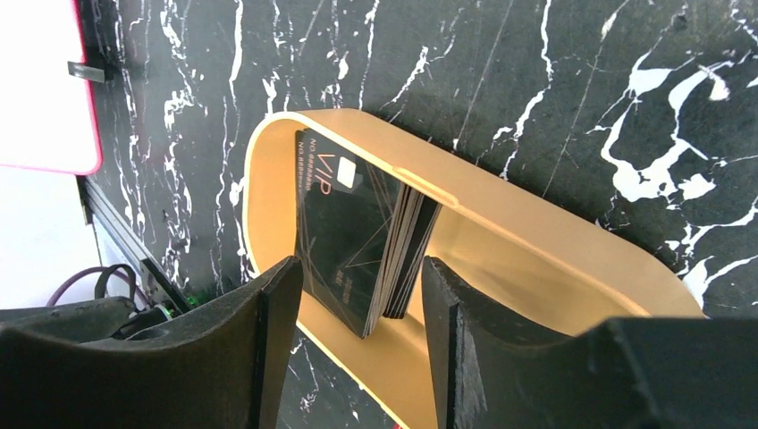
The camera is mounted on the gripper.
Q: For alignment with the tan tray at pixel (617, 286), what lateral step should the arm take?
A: 6.4 centimetres to the right, more or less.
